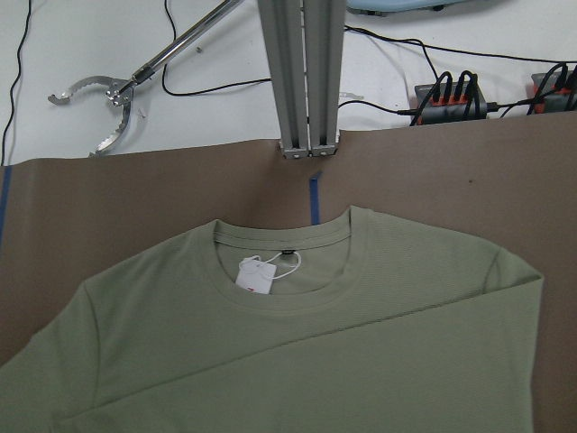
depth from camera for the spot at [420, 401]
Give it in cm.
approximately 42.7 centimeters
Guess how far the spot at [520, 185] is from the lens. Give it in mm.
approximately 486 millimeters
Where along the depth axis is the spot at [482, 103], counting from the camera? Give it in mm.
approximately 580 millimeters
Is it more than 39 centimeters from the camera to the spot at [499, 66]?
yes
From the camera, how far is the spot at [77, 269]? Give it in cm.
approximately 50.1 centimeters
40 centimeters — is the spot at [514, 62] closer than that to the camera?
no
